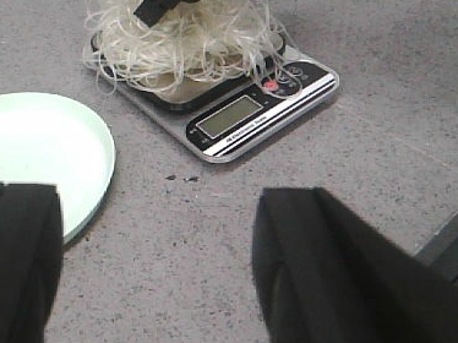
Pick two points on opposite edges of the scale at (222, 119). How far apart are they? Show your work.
Physical span ≈ 14.9 cm
Opposite edges: (160, 124), (337, 87)
Apparent span = √((337 − 160)² + (124 − 87)²) = 181 px
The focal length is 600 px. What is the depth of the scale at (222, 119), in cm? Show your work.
Distance from the camera = focal length × physical span ÷ apparent span = 600 × 14.9 ÷ 181 = 49.4 cm
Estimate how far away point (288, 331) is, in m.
0.09
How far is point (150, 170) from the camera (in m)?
0.47
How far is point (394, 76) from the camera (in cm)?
52.9
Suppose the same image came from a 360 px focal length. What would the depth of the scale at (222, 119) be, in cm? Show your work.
Distance from the camera = focal length × physical span ÷ apparent span = 360 × 14.9 ÷ 181 = 29.6 cm
